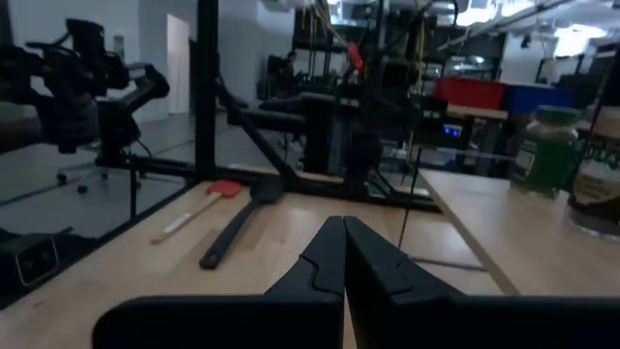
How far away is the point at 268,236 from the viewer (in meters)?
0.529

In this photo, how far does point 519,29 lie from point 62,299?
6239mm

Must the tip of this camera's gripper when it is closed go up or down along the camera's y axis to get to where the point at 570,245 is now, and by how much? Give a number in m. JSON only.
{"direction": "down", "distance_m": 0.038}

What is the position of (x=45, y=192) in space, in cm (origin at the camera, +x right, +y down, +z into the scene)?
(-197.1, 12.1, 229.2)

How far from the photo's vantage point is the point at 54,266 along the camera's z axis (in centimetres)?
37.0

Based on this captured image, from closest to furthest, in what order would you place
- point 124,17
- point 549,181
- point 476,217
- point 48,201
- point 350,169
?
point 476,217, point 549,181, point 350,169, point 48,201, point 124,17

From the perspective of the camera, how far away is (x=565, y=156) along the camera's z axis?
370 mm

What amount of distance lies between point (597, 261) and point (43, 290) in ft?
1.726

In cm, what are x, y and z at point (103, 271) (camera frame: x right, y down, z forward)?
(-26.1, 11.9, 38.8)

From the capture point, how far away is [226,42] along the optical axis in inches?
183.09

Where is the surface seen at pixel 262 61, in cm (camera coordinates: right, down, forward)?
(-77.0, -171.6, 472.5)

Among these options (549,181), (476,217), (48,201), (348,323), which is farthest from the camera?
(48,201)

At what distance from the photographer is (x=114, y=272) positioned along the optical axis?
0.389 m

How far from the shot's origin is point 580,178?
275 millimetres

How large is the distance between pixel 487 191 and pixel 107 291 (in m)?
0.467

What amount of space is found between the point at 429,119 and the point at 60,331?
55.3 cm

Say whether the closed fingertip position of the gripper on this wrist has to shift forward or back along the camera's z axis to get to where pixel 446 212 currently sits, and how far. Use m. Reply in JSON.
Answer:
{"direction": "forward", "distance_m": 0.207}

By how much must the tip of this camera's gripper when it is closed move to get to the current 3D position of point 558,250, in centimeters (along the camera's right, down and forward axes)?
(17.8, 3.9, 13.1)

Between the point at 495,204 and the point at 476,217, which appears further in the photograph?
the point at 495,204

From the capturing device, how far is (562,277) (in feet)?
0.662

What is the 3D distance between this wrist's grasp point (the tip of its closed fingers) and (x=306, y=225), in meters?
0.484

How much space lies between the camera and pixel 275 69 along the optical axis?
448.2 centimetres

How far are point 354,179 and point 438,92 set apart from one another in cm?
206.1

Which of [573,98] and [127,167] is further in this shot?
[573,98]

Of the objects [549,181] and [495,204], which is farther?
[549,181]

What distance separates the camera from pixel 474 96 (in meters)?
2.396

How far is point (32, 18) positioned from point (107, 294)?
4.023 metres
